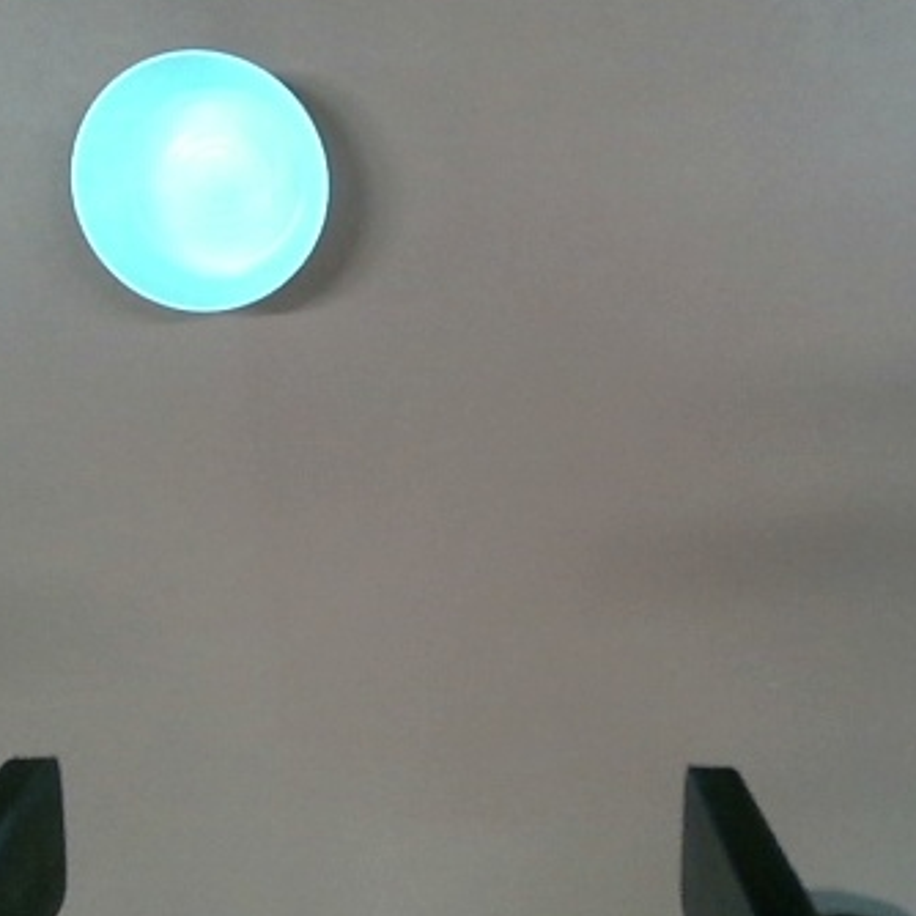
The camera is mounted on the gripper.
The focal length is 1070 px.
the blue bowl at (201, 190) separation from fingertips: 42.4 centimeters.
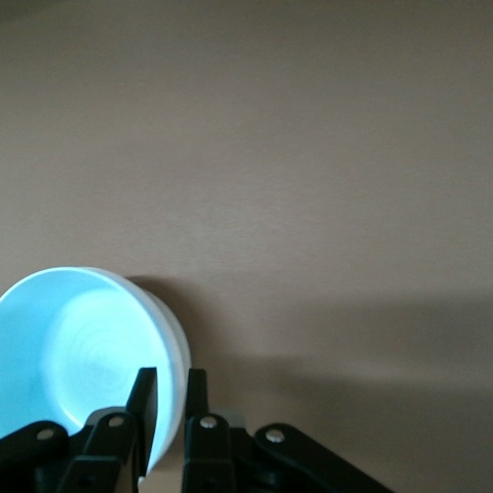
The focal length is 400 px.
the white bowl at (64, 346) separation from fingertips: 11.0 centimeters.
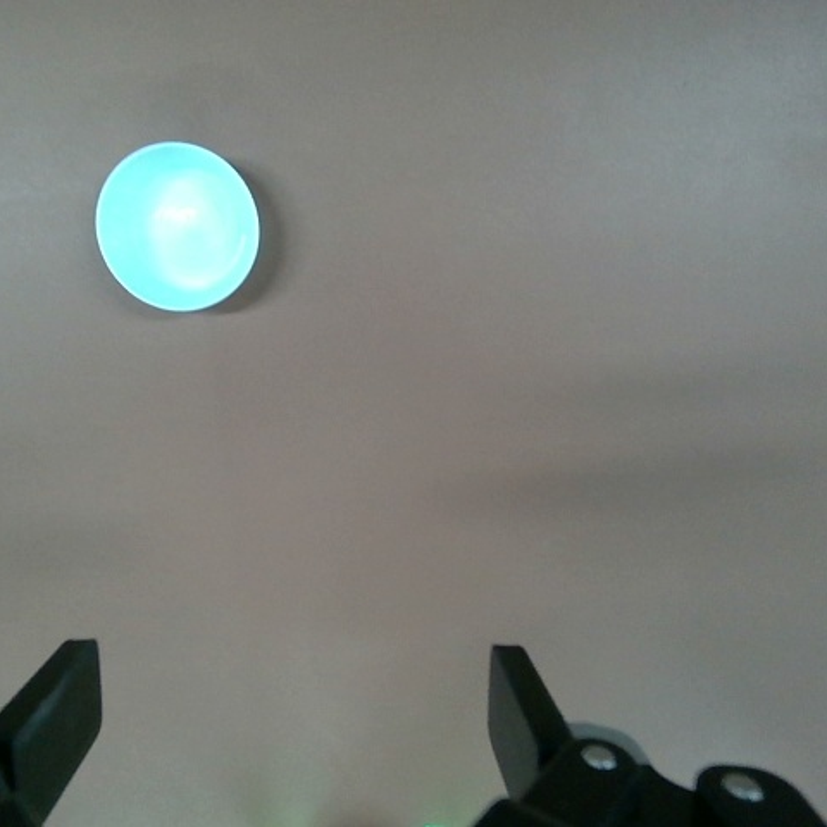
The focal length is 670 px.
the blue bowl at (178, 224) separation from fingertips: 44.0 centimeters.
